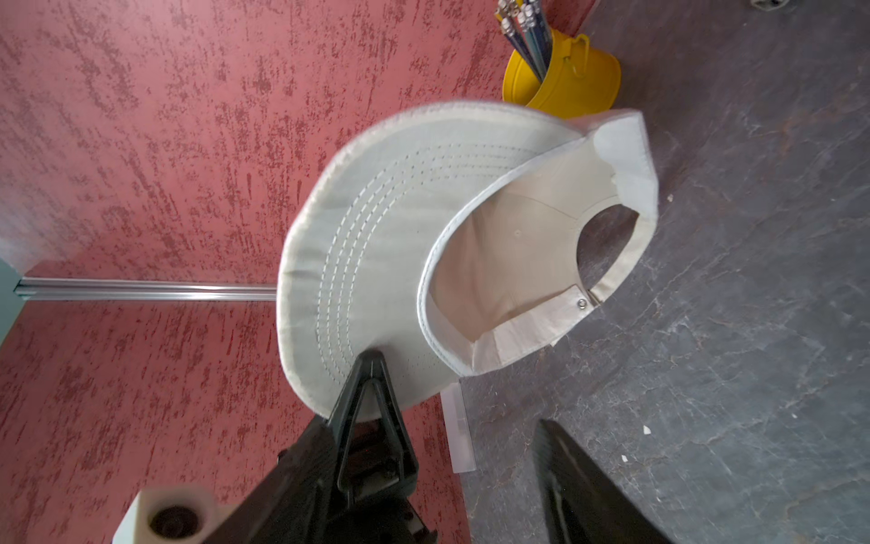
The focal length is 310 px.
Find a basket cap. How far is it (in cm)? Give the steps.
Position in the image: (430, 254)
Endpoints: (277, 314), (649, 156)
Apparent size = √((649 - 277)² + (314 - 156)²) = 404 px
True size ≈ 22.6 cm
Distance from the camera = focal length · true size / apparent size = 310 · 22.6 / 404 = 17.3 cm
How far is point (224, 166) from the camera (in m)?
0.55
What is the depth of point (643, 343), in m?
0.35
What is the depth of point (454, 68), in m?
0.49
